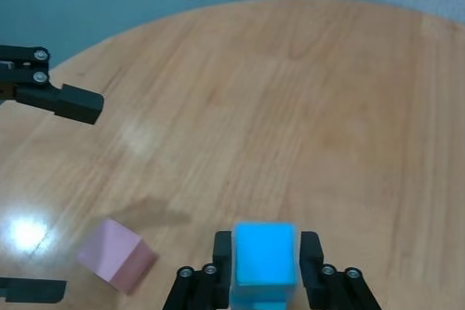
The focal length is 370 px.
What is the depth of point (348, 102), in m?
0.31
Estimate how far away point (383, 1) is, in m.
0.40
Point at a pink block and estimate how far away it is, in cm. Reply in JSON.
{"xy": [114, 252], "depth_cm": 21.6}
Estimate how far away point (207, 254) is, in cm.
24.3
